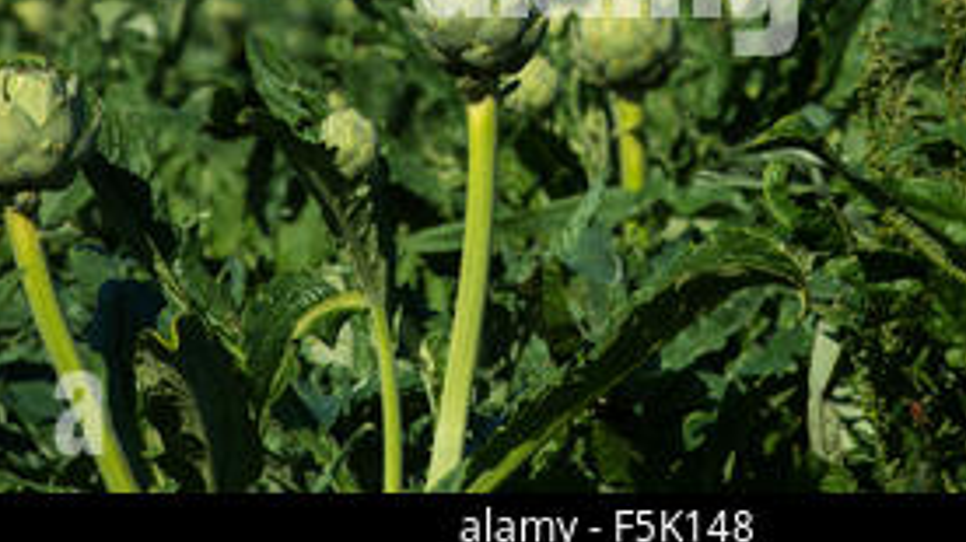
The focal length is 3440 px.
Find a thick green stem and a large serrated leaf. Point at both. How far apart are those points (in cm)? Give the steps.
Thick green stem: at (467, 288), depth ≈ 232.0 cm
Large serrated leaf: at (628, 347), depth ≈ 235.8 cm
Difference across the image ≈ 11.7 cm
Depth difference = 235.8 − 232.0 = 3.8 cm
Straight-line distance = √(difference across the image² + depth difference²) = √(11.7² + 3.8²) = 12.3 cm
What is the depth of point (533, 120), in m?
3.26
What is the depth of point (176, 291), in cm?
249.8
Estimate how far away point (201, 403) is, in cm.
235.5
